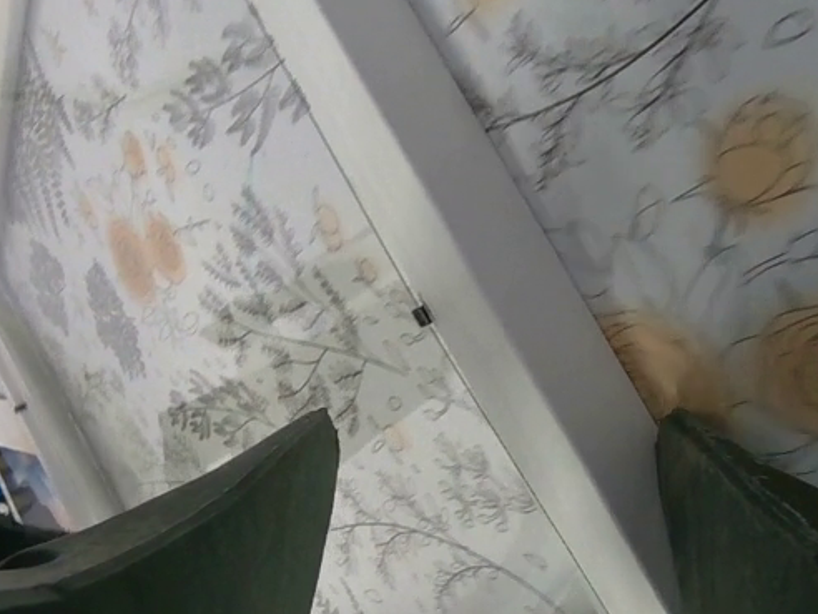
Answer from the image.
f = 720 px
The approach-axis offset between the TCP and the white strip @ (414, 152) is 50 mm.
To bring the tool in line with the white strip @ (414, 152), nudge it left.
